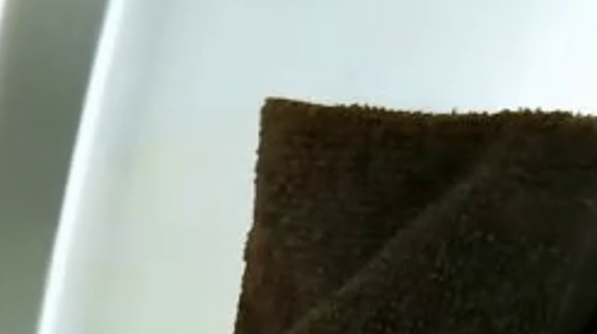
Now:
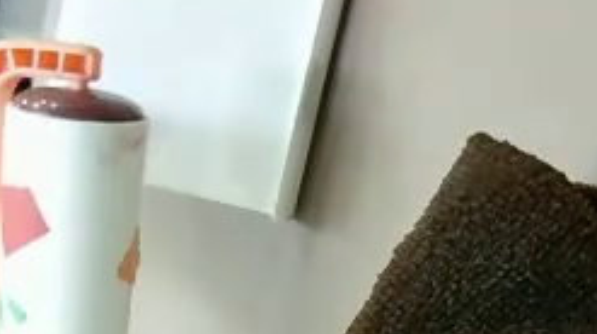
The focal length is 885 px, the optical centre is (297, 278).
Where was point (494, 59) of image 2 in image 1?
out of view
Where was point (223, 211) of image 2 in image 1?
out of view
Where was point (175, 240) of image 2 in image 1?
out of view
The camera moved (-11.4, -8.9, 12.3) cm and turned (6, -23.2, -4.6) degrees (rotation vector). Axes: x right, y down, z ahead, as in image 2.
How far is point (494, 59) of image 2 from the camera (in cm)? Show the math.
Same point in image 1: out of view, so can't triangulate
Estimated depth: about 26.6 cm
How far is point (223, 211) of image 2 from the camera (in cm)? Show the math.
Same point in image 1: out of view, so can't triangulate
Estimated depth: about 41.4 cm
